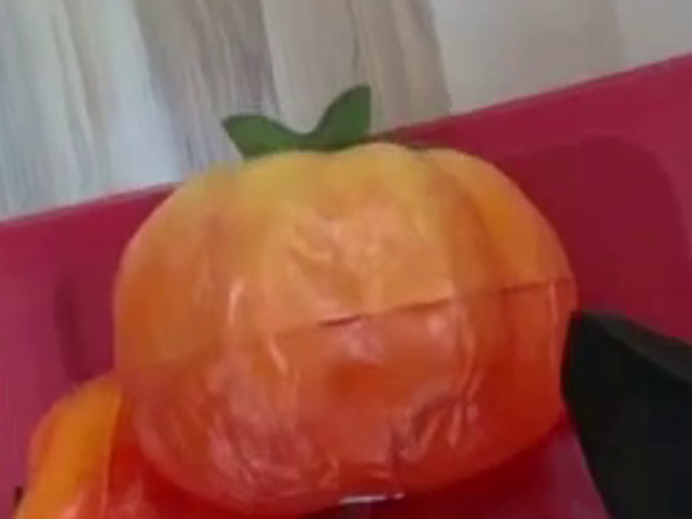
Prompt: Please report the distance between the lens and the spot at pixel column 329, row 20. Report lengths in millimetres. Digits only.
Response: 241

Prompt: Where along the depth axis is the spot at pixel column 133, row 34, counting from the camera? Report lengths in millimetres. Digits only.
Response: 243

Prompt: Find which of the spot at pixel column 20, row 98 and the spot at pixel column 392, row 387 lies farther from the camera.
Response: spot at pixel column 20, row 98

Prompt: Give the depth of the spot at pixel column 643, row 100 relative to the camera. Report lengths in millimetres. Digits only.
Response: 239

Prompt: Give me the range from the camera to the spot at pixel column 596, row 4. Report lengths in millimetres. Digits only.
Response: 238

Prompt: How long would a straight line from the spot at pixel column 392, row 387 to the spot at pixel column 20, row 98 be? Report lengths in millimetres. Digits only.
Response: 160

